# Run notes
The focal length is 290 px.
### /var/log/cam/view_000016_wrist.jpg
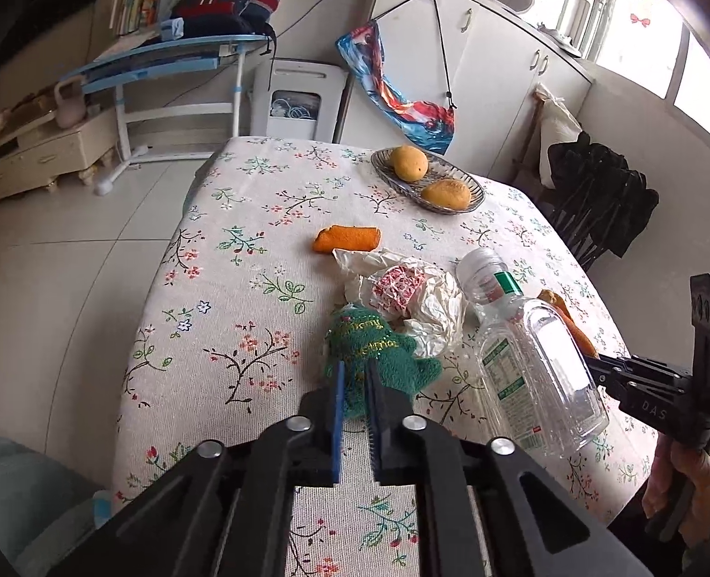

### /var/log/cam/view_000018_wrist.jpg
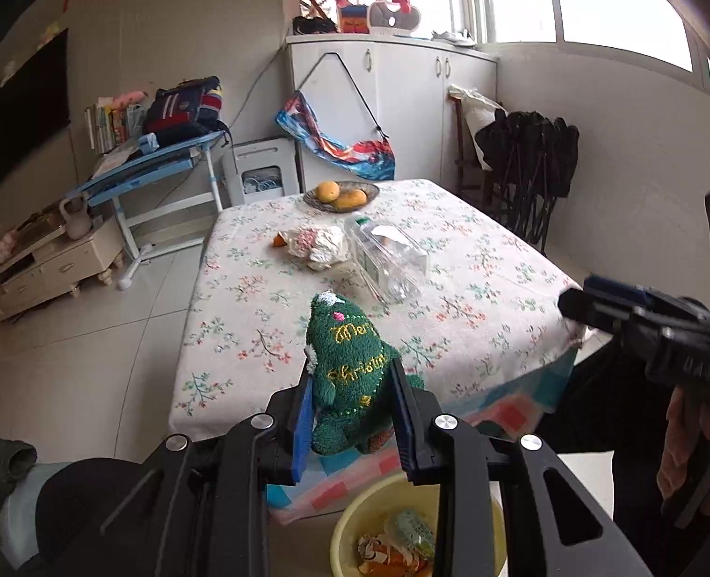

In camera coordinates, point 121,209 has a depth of 112.7 cm.
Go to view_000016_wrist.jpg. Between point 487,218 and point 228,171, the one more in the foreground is point 228,171.
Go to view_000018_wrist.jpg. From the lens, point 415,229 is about 45.1 cm away.
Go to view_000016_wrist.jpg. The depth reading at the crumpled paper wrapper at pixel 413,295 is 16.8 cm.
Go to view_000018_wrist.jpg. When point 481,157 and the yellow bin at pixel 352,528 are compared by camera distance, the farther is point 481,157.
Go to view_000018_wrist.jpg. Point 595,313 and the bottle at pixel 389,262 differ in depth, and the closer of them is point 595,313.
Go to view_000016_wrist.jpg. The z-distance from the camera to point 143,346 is 13.2 cm.
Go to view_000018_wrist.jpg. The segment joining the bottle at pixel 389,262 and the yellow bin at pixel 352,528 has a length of 33.6 cm.
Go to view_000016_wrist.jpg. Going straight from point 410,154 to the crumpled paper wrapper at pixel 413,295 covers 23.5 cm.
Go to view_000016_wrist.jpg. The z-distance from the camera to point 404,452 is 6.8 cm.
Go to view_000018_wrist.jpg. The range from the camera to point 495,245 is 39.9 cm.
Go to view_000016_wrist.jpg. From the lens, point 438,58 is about 83.9 cm away.
